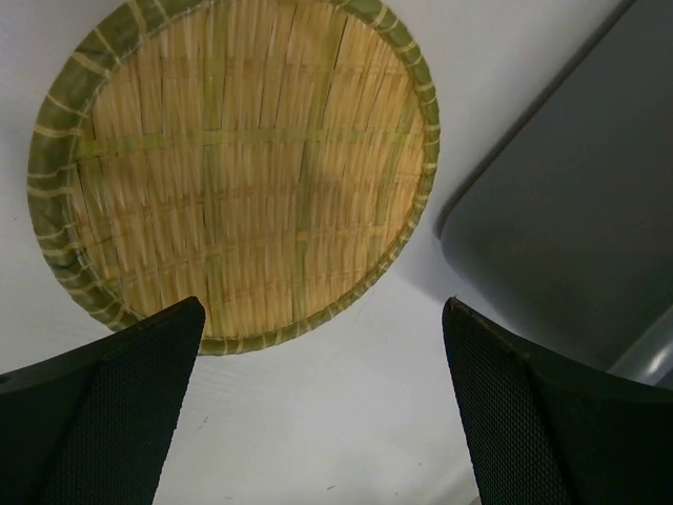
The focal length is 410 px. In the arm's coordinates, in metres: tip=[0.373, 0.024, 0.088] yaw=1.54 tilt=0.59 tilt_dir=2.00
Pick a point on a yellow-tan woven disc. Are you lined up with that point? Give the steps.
Yellow-tan woven disc: at (237, 174)
Where the gripper would land: (253, 219)
Gap right in the picture ≈ -0.005 m
Gap up in the picture ≈ 0.024 m
Picture right, in the arm's axes = (cos(yaw), sin(yaw)) = (cos(1.54), sin(1.54)) = (0.031, 1.000)
Picture up, in the arm's axes = (-sin(yaw), cos(yaw)) = (-1.000, 0.031)
Move = gap right × picture right + gap up × picture up = -0.005 × (0.031, 1.000) + 0.024 × (-1.000, 0.031) = (-0.024, -0.004) m
Target = tip + move = (0.373, 0.024) + (-0.024, -0.004) = (0.349, 0.020) m
Distance to move = √((-0.024)² + (-0.004)²) = 0.024 m
Lined up (within 0.02 m)? 0.024 ≥ 0.02, so no
